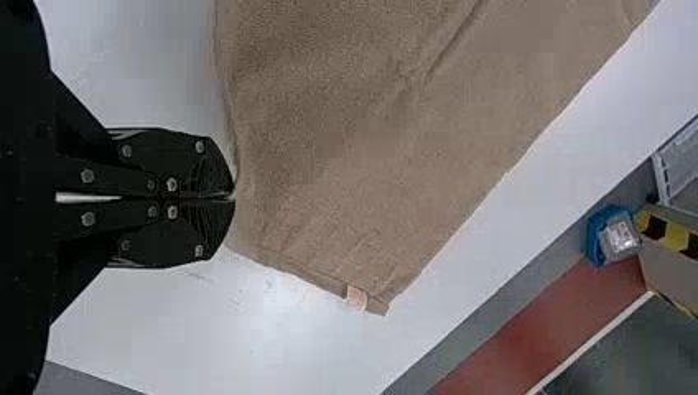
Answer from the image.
How far apart are the point at 652,112 and the point at 463,25 in real space, point to point in centimeters? roughly 31 centimetres
Say which is more distant from the camera: the point at 339,320 or the point at 277,84. the point at 339,320
Please report the distance between the lens and the point at 501,246. (in centimeters) roughly 44 centimetres
The point at 339,320 is how far from the point at 13,246 in centimeters? roughly 34 centimetres
